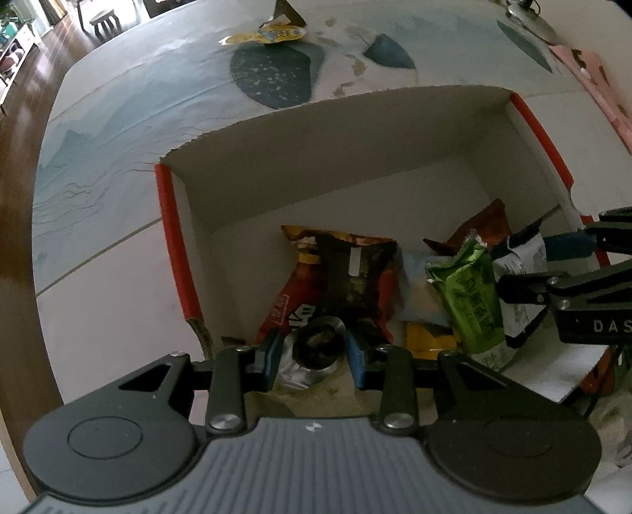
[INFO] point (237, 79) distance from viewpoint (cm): 30.4
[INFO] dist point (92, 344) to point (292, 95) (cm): 33.7
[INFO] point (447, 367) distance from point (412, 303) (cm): 12.9
